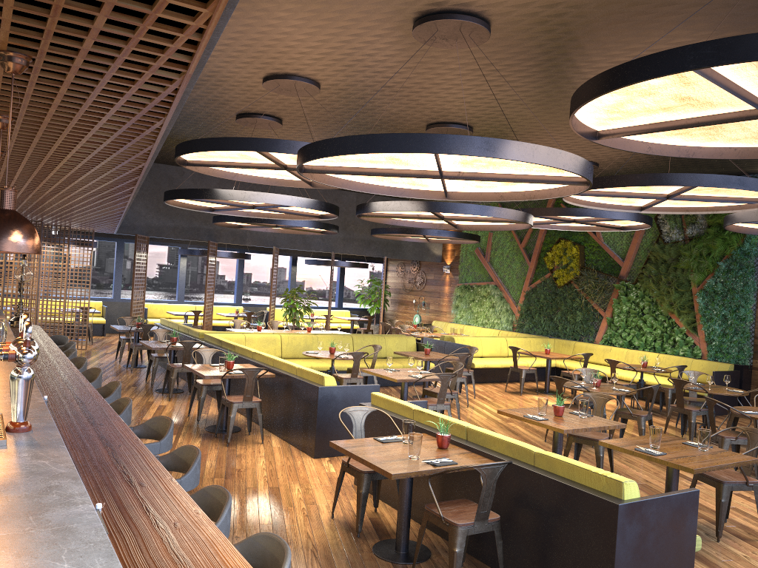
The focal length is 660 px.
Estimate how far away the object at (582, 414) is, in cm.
681.6
